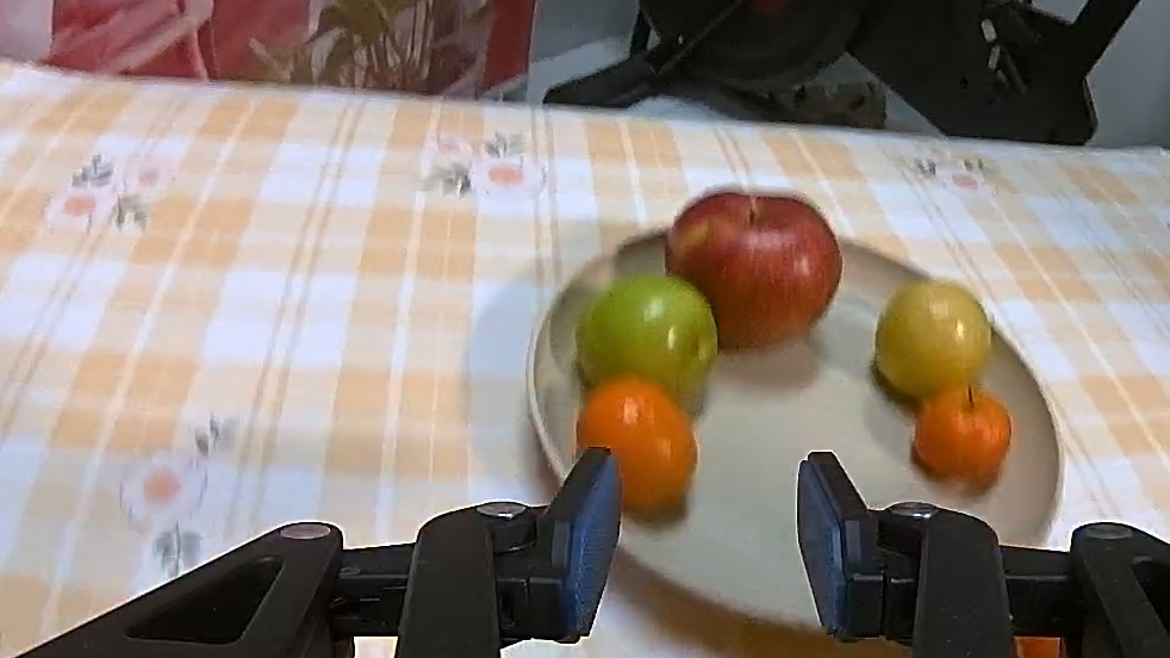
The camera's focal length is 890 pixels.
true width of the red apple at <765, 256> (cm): 5
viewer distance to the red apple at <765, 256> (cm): 32
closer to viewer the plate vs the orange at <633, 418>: orange
